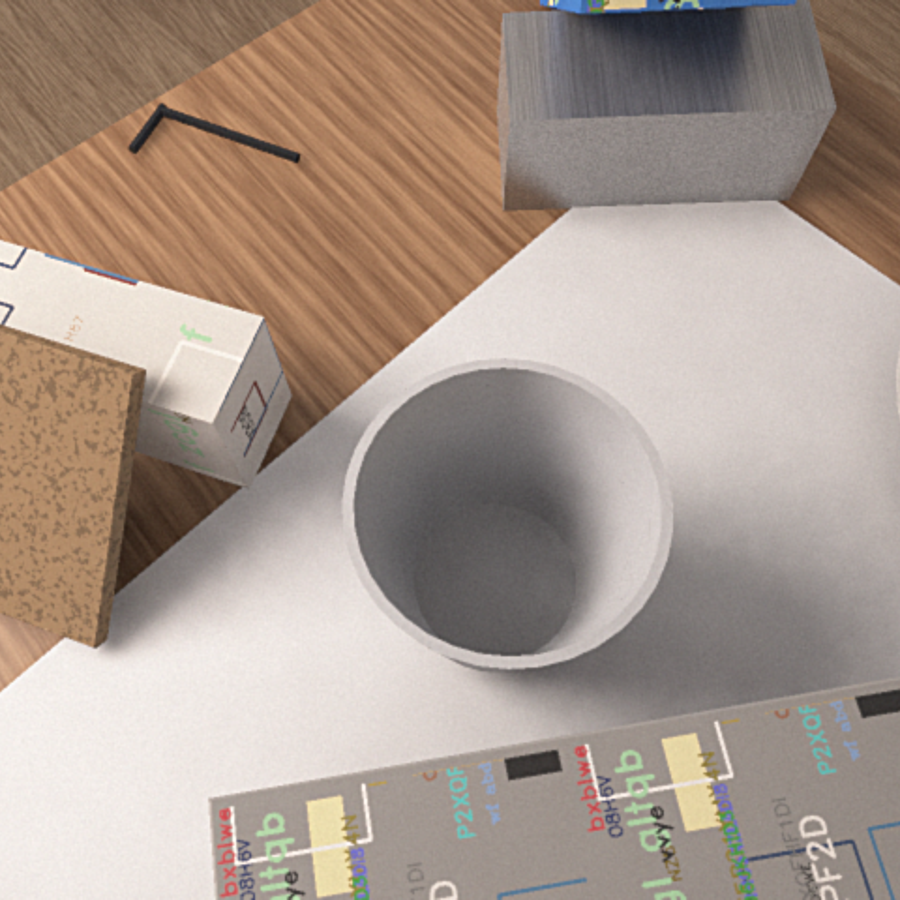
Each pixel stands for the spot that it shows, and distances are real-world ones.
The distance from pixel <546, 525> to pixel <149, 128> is 24.5 centimeters.
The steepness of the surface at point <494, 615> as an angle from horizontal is 0°.
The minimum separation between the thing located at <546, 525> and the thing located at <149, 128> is 16.7 centimeters.
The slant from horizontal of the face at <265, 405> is 90°.
